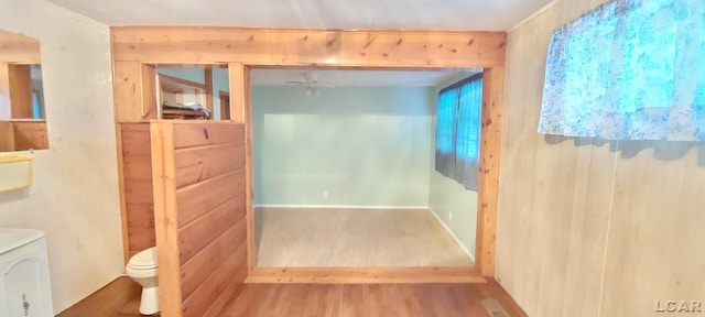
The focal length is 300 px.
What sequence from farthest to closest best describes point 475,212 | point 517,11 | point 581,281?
point 475,212 → point 517,11 → point 581,281

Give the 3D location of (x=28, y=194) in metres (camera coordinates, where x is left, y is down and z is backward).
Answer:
(2.11, 0.23, -1.98)

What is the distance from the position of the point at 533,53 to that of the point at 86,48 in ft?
11.1

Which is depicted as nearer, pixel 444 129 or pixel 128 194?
pixel 128 194

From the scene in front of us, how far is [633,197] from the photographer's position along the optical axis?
1.39 metres

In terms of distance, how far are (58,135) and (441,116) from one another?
4293 millimetres

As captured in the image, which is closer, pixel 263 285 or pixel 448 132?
pixel 263 285

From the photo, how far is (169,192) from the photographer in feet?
5.69

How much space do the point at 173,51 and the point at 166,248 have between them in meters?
1.71

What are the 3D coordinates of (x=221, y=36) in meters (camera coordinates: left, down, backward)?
(1.11, -1.03, -2.58)

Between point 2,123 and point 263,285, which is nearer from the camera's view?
point 2,123

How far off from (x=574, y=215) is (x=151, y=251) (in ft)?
9.57

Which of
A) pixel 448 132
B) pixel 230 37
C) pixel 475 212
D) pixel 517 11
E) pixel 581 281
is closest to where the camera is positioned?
pixel 581 281

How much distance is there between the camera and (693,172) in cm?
115

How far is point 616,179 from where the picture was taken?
148 centimetres

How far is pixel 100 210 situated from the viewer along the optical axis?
8.23 ft

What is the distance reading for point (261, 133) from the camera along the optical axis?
5602 millimetres

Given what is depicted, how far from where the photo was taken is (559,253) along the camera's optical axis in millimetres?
1886

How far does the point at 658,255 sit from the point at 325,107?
4753mm

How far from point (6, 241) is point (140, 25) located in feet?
6.03

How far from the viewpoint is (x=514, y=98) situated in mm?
2428

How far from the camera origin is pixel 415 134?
547 centimetres

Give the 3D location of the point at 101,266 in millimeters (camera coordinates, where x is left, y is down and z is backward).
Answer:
(2085, 903, -2527)
